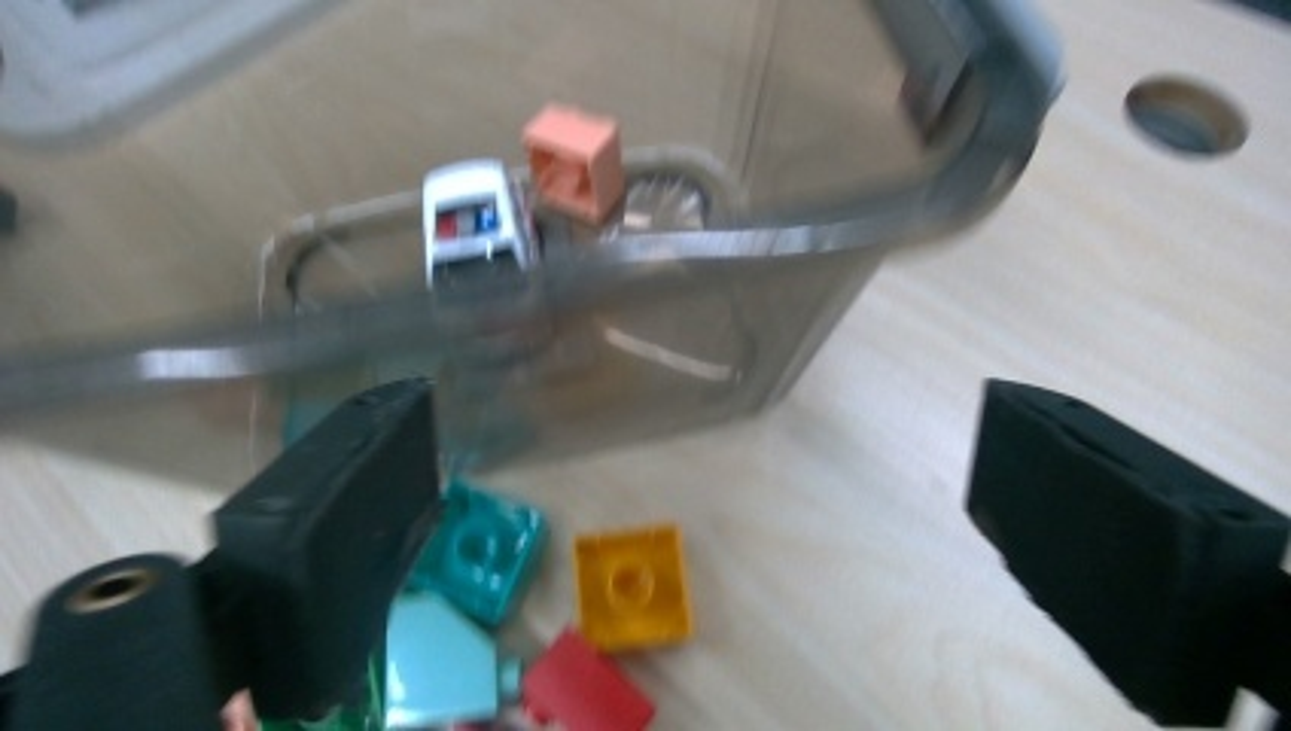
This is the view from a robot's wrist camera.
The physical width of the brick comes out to 3.2 centimetres.
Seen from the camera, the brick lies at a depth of 19.1 centimetres.
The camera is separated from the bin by 10.8 centimetres.
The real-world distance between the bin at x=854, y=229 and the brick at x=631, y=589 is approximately 12.6 centimetres.
